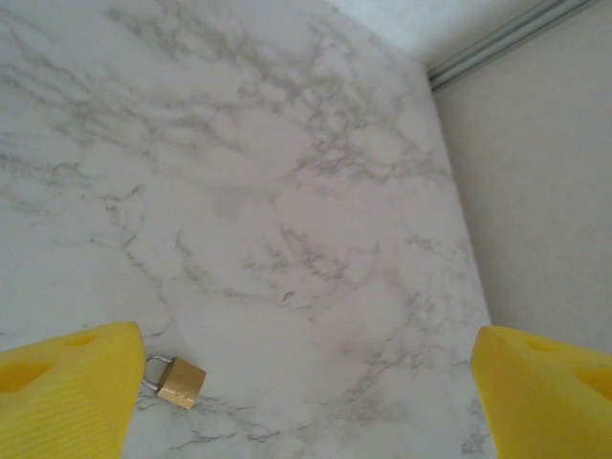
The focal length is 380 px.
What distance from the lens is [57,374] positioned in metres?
0.068

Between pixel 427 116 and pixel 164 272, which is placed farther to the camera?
pixel 427 116

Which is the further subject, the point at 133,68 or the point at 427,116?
the point at 427,116

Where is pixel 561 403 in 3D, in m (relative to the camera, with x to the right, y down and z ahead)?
(0.044, 0.030, 0.064)

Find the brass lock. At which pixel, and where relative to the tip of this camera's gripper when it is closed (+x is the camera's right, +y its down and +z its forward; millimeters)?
(180, 381), offset (-79, 66, 138)

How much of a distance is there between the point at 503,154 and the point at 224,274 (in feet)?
1.835

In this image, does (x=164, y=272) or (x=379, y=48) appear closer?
(x=164, y=272)

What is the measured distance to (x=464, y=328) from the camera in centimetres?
52.9

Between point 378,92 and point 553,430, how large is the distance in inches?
21.02

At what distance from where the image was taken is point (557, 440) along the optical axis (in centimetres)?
6.5

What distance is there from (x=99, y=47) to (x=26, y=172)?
0.366ft

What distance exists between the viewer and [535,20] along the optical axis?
58.8 centimetres

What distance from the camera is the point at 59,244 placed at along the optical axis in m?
0.218

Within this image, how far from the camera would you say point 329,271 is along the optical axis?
0.370 m

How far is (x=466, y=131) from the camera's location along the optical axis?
686 mm

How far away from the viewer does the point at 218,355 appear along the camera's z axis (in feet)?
0.874

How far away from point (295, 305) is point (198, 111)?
0.185 m

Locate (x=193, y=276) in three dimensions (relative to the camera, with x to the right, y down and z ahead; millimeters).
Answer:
(-80, 35, 270)
